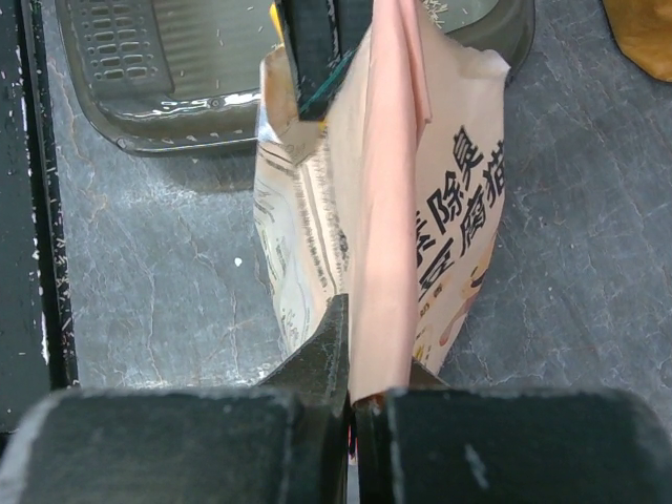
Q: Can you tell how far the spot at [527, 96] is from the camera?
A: around 15.5 in
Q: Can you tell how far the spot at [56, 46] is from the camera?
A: around 16.9 in
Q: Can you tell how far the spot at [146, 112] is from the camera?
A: around 13.0 in
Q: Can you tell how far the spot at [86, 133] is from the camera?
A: around 16.4 in
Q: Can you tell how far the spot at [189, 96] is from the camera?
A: around 13.1 in
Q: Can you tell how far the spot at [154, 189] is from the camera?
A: around 16.0 in
